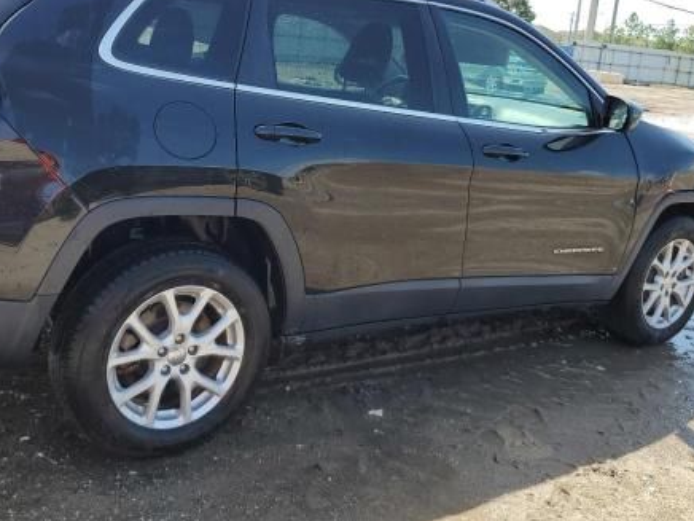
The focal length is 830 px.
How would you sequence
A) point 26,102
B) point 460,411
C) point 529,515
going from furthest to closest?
point 460,411 > point 529,515 > point 26,102

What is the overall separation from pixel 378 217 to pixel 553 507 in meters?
1.27

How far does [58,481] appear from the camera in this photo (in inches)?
115

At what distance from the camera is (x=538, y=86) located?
13.4 feet

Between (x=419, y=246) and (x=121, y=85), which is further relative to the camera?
(x=419, y=246)

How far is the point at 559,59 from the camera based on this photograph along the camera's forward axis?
13.4ft

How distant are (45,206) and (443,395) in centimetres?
206

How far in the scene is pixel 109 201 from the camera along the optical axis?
272 centimetres

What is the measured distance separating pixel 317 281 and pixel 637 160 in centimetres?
197

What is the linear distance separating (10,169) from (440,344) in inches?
101

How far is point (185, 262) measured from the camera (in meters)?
2.92

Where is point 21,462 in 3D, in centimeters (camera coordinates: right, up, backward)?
(-118, -73, -300)

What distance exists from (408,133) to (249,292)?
3.11 ft

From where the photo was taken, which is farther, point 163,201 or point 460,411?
point 460,411

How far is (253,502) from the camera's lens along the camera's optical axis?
2.95m

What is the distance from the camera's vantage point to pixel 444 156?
352cm

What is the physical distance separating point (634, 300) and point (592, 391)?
696 millimetres

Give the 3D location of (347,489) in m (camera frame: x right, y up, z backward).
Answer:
(0.00, -0.84, -3.08)

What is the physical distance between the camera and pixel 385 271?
3.51m

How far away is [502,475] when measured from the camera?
331cm

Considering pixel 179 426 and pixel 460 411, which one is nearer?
pixel 179 426

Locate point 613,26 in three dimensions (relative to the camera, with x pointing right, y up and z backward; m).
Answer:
(23.27, 20.46, -72.62)

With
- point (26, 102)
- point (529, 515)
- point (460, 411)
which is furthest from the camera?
point (460, 411)
